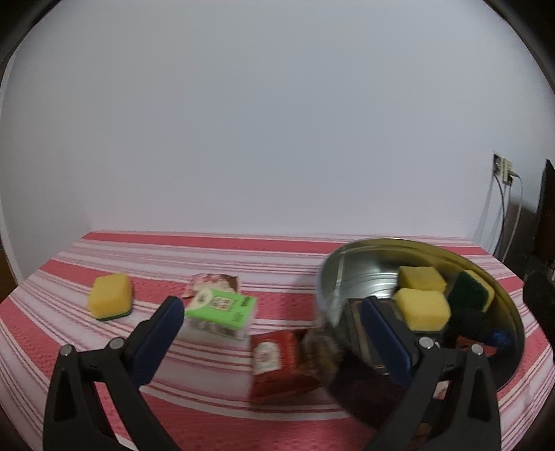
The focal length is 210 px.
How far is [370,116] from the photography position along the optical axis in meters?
0.352

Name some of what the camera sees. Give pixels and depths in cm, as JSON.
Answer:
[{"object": "red packet", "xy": [278, 361], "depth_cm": 16.6}, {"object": "striped cloth", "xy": [208, 250], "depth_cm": 40.0}]

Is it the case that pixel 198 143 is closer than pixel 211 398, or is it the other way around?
pixel 211 398

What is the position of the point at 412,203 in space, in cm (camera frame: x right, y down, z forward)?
(32.3, -7.3, 42.7)

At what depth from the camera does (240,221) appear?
46.9 centimetres

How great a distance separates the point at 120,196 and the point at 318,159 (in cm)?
49.0

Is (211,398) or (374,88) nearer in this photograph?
(211,398)

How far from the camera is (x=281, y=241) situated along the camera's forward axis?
44.7 centimetres

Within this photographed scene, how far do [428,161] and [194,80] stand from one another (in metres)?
0.536

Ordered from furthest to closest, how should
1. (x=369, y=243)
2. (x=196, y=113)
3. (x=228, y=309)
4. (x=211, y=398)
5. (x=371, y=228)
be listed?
1. (x=371, y=228)
2. (x=196, y=113)
3. (x=369, y=243)
4. (x=228, y=309)
5. (x=211, y=398)

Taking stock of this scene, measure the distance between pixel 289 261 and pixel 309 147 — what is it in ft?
0.740

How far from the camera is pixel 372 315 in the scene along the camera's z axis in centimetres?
9.3

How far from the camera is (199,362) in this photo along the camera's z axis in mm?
178

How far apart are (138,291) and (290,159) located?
0.363 meters

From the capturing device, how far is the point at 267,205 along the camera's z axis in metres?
0.454

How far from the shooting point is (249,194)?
0.443 m

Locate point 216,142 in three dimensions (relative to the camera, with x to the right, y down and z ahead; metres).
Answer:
(-0.120, -0.185, 0.394)

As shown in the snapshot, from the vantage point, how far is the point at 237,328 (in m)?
0.198
